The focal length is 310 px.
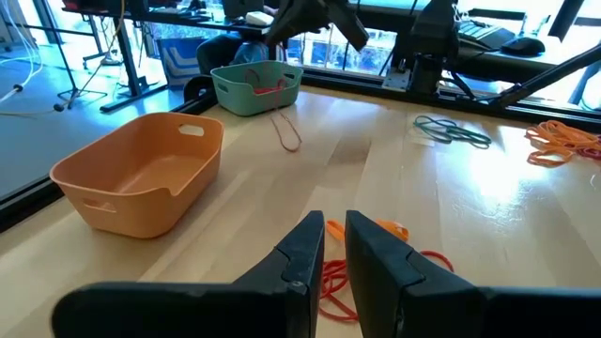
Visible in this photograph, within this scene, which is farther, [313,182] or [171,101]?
[171,101]

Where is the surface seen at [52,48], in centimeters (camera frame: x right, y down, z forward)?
(-296.6, -146.0, 355.6)

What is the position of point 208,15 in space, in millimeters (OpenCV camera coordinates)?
(-633, -1050, 2028)

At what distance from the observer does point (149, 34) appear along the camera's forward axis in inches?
112.89

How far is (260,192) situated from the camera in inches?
13.25

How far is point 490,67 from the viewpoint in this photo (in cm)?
77.4

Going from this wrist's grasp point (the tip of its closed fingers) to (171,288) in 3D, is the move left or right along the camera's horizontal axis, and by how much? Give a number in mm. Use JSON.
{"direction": "left", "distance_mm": 25}

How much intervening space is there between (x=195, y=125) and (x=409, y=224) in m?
0.261

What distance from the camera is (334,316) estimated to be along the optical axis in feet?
0.707

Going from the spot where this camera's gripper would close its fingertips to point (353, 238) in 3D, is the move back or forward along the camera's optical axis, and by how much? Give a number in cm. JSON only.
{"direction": "back", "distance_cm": 2.2}

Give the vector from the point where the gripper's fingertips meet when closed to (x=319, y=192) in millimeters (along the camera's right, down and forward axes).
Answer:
(8, 5, 234)

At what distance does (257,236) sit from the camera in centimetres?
28.2

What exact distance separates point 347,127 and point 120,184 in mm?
331

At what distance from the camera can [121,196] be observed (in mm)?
230

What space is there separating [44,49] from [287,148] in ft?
14.939

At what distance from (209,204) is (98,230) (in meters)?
0.101

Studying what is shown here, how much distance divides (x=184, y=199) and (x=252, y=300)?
10.55 inches

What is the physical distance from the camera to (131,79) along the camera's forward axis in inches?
100.99

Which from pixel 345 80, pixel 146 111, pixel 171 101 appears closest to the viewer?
pixel 345 80

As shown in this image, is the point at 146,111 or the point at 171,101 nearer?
the point at 146,111

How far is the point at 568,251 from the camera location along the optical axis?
0.952ft

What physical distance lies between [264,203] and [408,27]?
2.452ft

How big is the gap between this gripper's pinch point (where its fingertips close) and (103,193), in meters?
0.204

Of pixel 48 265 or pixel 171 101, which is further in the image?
pixel 171 101

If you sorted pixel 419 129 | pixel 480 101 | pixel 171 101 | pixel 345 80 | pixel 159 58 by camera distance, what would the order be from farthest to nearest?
pixel 159 58 → pixel 171 101 → pixel 345 80 → pixel 480 101 → pixel 419 129

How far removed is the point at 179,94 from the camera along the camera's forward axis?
9.114 ft

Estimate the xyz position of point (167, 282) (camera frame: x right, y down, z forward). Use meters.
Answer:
(-0.105, 0.085, 0.234)
